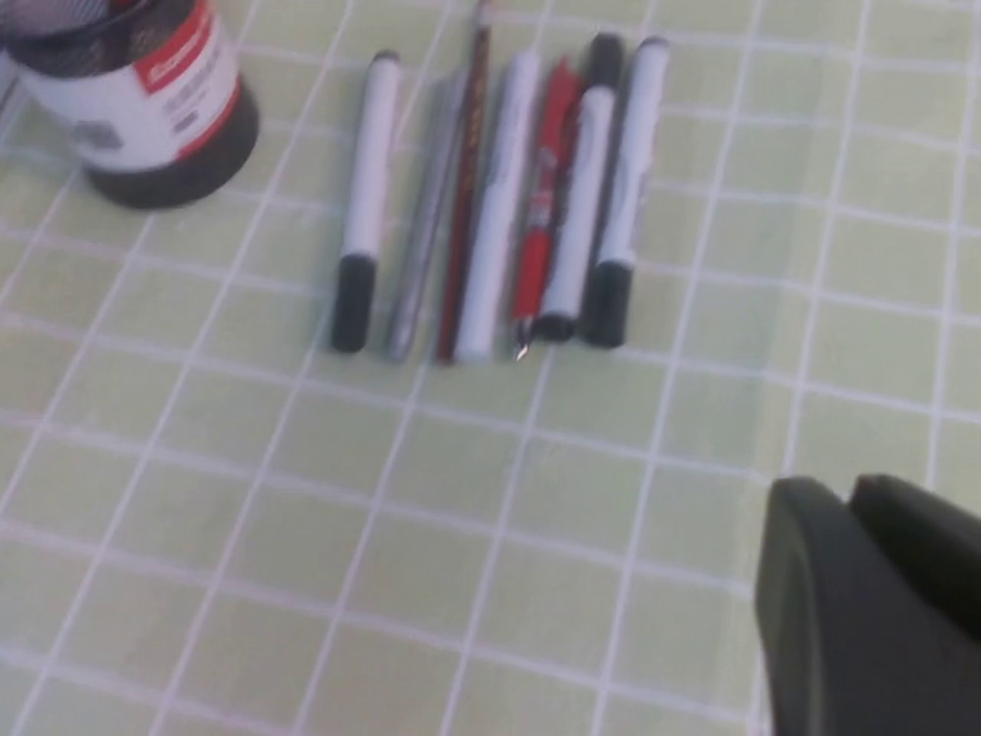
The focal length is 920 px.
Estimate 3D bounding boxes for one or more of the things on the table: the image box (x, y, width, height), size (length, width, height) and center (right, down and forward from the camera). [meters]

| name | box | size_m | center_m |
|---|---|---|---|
| white marker | [581, 37, 89, 311] | [0.146, 0.017, 0.015] | [0.057, -0.074, 0.387] |
| white marker | [535, 34, 89, 308] | [0.146, 0.016, 0.015] | [0.039, -0.077, 0.390] |
| white marker | [331, 51, 69, 302] | [0.145, 0.016, 0.016] | [-0.052, -0.073, 0.398] |

